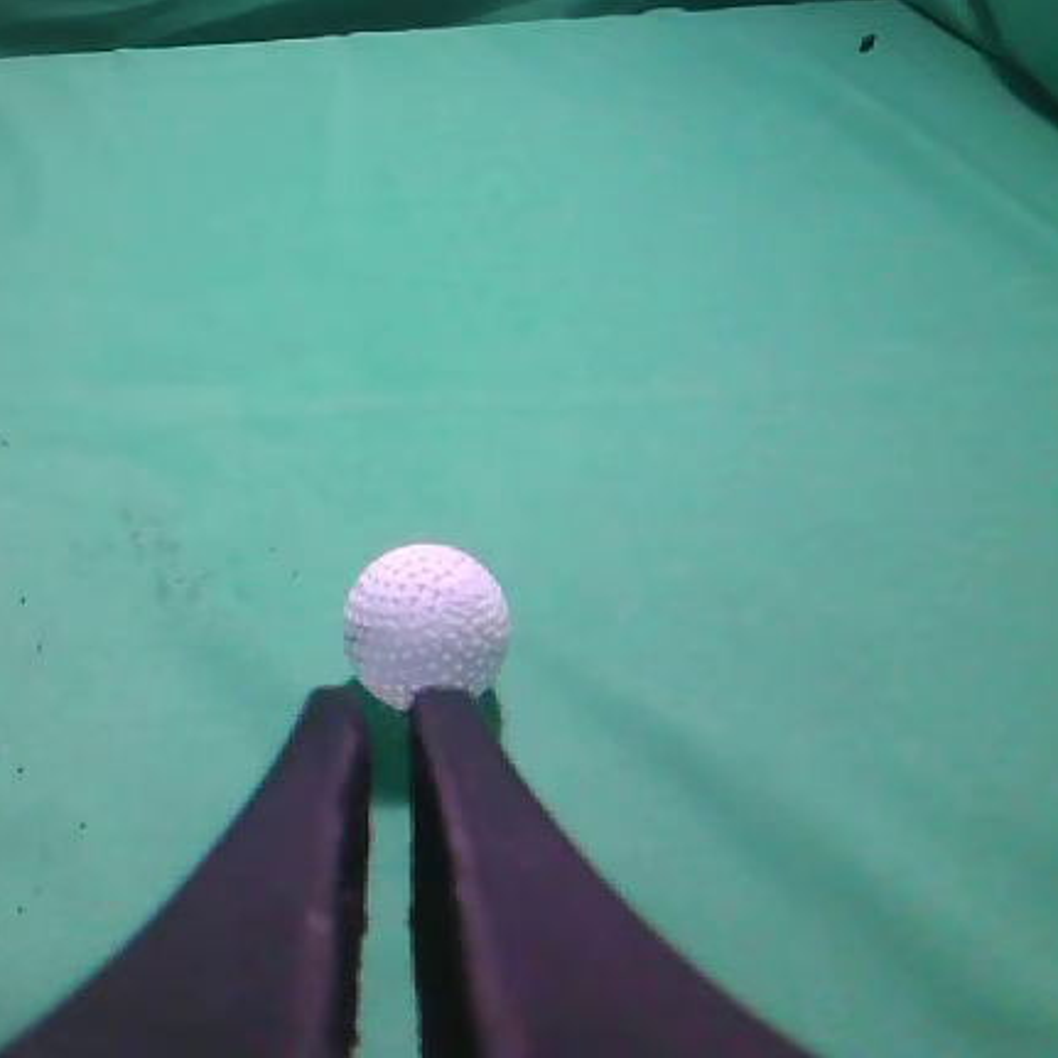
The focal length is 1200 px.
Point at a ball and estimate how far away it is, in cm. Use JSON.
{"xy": [430, 624], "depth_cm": 27.3}
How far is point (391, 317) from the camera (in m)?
0.439
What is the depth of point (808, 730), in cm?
28.2
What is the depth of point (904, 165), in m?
0.487
